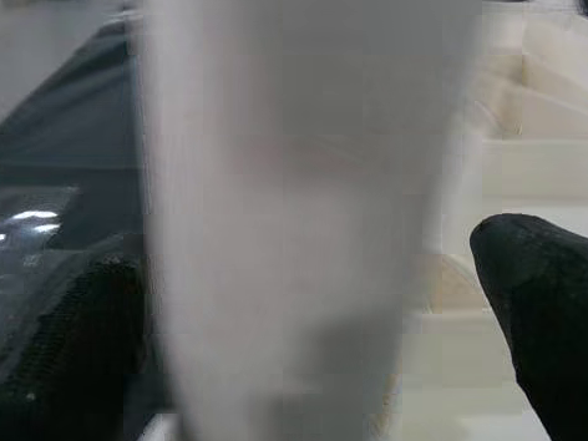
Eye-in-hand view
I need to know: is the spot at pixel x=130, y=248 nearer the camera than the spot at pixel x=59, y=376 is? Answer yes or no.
no
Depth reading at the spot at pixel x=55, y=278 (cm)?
8
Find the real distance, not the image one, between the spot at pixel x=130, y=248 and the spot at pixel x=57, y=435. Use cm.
3
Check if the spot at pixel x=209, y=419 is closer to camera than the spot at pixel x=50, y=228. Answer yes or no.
yes
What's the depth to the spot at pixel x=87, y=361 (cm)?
7
